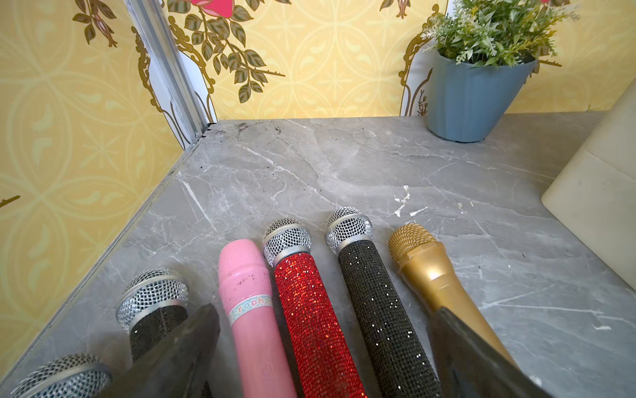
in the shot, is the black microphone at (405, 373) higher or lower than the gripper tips lower
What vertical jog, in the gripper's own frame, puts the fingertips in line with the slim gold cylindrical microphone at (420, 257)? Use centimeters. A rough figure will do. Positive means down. +5
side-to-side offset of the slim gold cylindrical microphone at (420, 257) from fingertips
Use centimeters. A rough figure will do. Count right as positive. +9
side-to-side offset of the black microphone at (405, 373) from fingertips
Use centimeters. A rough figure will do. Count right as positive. +6
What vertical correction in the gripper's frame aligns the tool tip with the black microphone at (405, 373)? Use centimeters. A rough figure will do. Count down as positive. +8
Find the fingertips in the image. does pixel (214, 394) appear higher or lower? lower
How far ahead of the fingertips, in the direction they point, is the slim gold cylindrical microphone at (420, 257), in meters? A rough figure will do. 0.09
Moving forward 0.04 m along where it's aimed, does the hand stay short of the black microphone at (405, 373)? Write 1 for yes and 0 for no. 0
